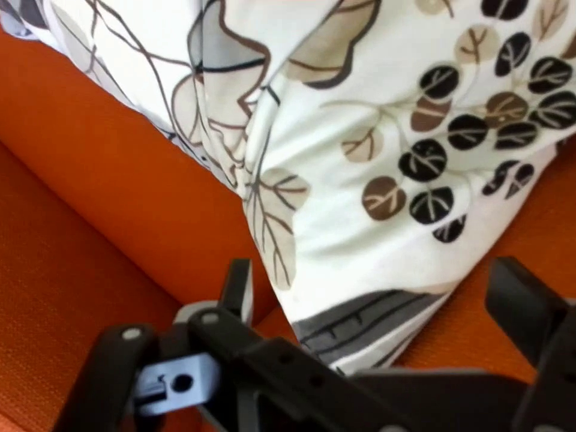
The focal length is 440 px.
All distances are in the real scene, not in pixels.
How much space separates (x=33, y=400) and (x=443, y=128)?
285 millimetres

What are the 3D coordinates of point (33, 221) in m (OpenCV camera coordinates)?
(-0.216, 0.005, 0.374)

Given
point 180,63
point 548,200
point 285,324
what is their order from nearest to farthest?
point 548,200
point 180,63
point 285,324

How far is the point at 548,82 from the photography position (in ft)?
0.679

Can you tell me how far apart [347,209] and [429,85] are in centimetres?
7.1

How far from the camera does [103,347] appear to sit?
4.05 inches

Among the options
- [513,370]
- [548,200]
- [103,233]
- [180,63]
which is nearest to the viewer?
[513,370]

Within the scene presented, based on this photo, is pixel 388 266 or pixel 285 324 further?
pixel 285 324

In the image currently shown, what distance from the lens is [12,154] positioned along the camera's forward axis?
1.348 feet

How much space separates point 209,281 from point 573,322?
0.353 metres

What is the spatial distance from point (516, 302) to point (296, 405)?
0.094 metres

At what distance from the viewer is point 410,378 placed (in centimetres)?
9.5

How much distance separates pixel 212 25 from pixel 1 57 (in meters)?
0.249

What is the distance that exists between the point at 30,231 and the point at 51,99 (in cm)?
11.7

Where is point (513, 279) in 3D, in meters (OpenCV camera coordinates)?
(0.073, 0.021, 0.142)

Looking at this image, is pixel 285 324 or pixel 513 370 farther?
pixel 285 324

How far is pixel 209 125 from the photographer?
266 mm

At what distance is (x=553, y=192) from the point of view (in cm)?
22.2

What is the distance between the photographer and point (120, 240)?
0.425 m

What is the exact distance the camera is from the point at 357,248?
21.8 centimetres

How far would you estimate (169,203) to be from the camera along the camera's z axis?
1.324ft

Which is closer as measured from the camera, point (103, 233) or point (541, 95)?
point (541, 95)

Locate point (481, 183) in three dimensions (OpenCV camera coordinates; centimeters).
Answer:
(9.2, -1.6, 20.9)
